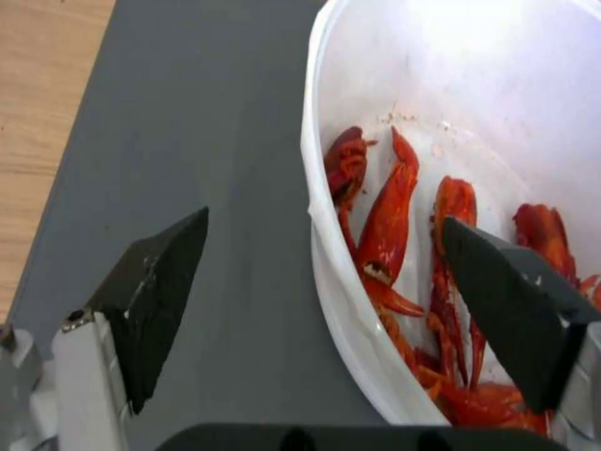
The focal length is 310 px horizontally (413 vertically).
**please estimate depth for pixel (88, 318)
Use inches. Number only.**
2.8

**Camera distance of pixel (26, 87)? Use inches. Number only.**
8.9

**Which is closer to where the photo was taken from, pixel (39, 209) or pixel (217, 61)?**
pixel (39, 209)

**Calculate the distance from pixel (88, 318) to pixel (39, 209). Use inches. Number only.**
6.7

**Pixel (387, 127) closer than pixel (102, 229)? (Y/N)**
N

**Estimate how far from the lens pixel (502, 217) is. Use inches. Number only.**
8.7

